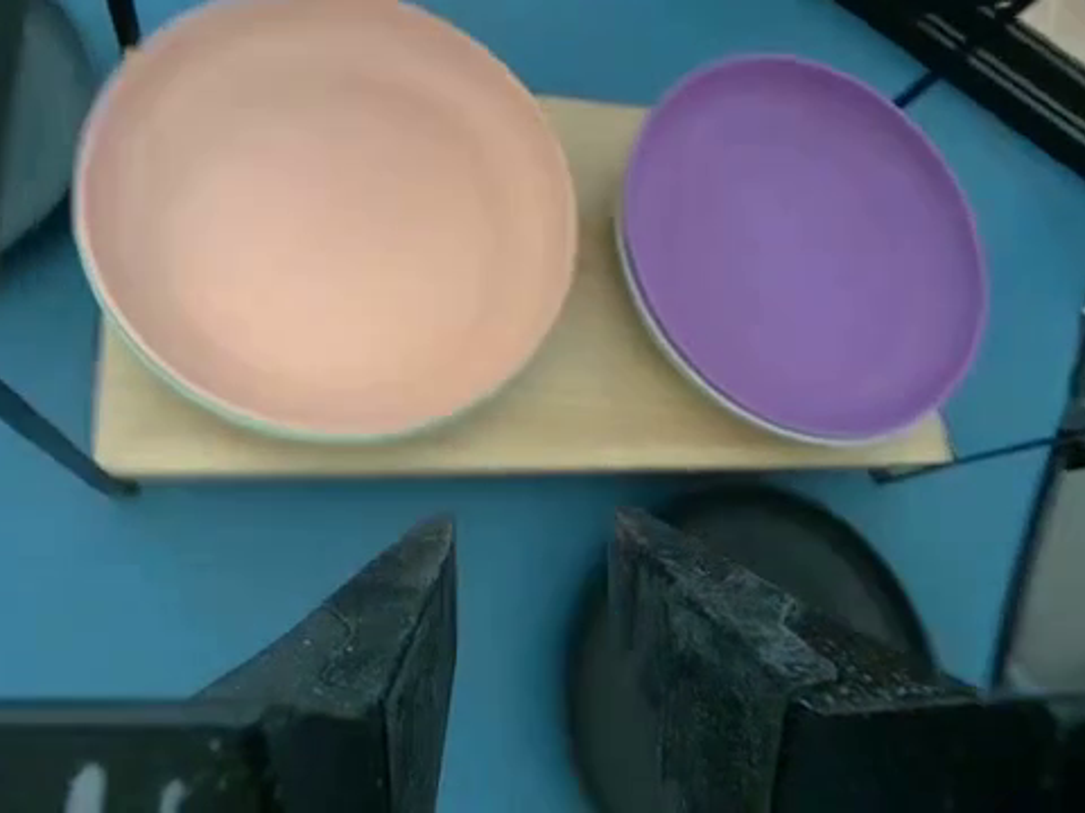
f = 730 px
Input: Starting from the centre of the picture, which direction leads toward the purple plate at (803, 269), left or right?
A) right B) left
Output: A
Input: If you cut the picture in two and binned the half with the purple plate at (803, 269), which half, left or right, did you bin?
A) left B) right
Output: B
